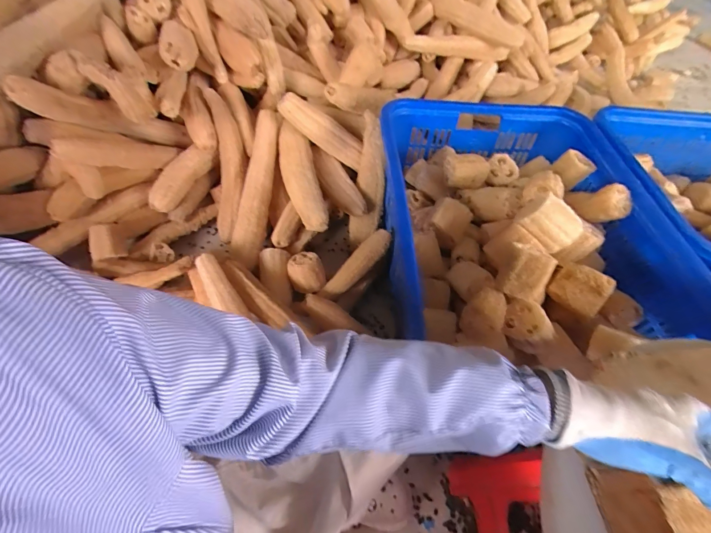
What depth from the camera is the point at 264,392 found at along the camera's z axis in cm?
24.5

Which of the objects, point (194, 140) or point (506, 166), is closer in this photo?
point (506, 166)

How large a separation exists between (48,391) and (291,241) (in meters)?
0.869

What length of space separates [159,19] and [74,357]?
3.954ft

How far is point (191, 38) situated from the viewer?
3.297ft

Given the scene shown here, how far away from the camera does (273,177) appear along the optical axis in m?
0.996

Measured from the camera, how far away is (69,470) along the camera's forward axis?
17.4 cm

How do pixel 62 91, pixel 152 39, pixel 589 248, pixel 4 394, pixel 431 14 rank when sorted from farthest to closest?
pixel 431 14 > pixel 152 39 > pixel 62 91 > pixel 589 248 > pixel 4 394

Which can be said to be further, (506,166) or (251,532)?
(506,166)

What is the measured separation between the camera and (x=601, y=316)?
76.0cm

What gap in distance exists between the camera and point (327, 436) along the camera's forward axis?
275 millimetres

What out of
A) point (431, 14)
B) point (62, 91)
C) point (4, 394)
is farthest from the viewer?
point (431, 14)

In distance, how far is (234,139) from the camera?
1.065 metres

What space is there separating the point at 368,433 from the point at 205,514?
0.129m

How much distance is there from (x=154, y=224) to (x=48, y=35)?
48.4 centimetres

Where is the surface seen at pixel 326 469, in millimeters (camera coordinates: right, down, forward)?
(-28, 194, 336)

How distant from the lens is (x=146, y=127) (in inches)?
43.32

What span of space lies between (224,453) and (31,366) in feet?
0.457

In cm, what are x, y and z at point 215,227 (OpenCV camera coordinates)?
(-46.4, -12.8, 116.8)

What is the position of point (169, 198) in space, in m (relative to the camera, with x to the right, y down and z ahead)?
(-0.536, -0.195, 1.014)

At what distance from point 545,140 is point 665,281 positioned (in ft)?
1.779

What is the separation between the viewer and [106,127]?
3.274 ft

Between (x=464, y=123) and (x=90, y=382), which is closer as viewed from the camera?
(x=90, y=382)
